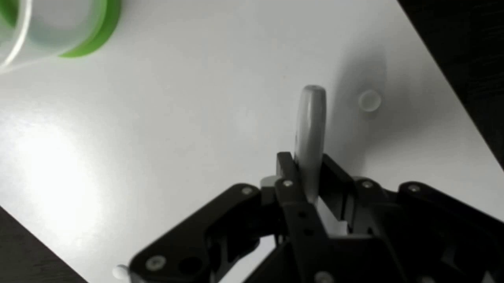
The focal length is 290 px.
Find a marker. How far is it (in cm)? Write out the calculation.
Location: (311, 122)
Edges: (295, 142), (323, 145)
Apparent size = sqrt((323 - 295)^2 + (145 - 142)^2) = 28 px
Actual size: about 1.4 cm
Distance = focal length * actual size / apparent size = 290 * 1.4 / 28 = 14.5 cm
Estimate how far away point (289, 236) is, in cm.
8.9
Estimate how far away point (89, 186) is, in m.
0.207
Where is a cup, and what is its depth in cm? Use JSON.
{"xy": [59, 29], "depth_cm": 16.7}
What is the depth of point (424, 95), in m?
0.161
